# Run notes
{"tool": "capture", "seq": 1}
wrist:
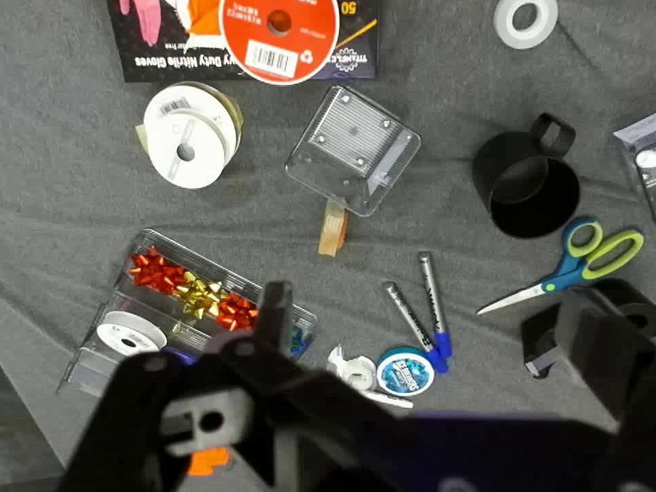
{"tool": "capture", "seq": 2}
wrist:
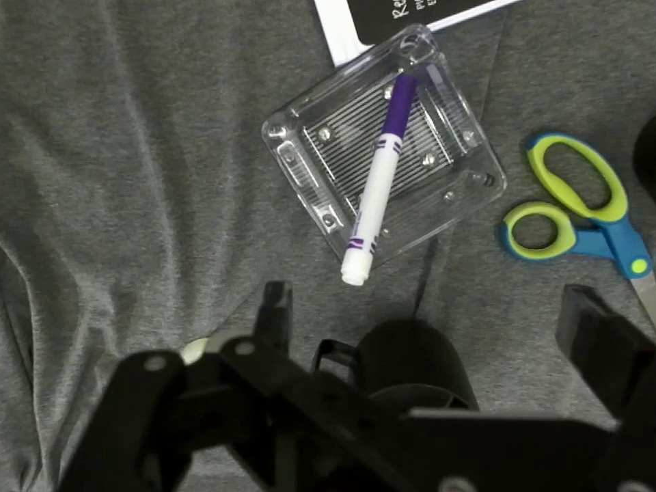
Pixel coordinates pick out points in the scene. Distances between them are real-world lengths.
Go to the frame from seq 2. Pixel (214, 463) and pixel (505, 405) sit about 9.5 inches from each other.
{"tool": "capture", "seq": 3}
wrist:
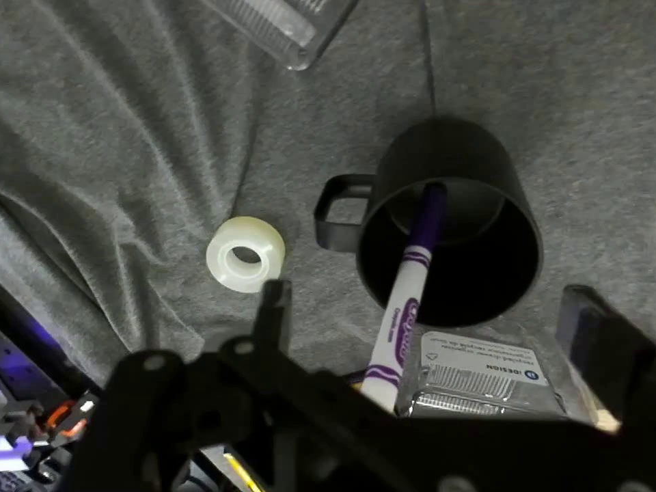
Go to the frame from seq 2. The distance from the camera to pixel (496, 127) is 13.3 inches.
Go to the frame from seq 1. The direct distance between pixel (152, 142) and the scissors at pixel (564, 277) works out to 20.0 inches.
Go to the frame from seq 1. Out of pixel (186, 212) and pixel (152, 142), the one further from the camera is pixel (186, 212).
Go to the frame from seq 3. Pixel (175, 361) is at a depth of 4.3 inches.
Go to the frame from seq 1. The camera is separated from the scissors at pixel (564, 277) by 24.2 inches.
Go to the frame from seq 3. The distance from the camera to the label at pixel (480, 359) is 13.7 inches.
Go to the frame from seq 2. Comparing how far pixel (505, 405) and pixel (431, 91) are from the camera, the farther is pixel (505, 405).
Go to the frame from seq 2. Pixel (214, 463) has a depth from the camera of 16.4 inches.
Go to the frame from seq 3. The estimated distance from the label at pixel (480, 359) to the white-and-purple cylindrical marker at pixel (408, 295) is 5.4 inches.
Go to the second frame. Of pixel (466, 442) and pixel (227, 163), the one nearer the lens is pixel (466, 442).
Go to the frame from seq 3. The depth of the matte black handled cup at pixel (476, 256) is 11.4 inches.
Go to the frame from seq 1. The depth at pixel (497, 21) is 18.8 inches.
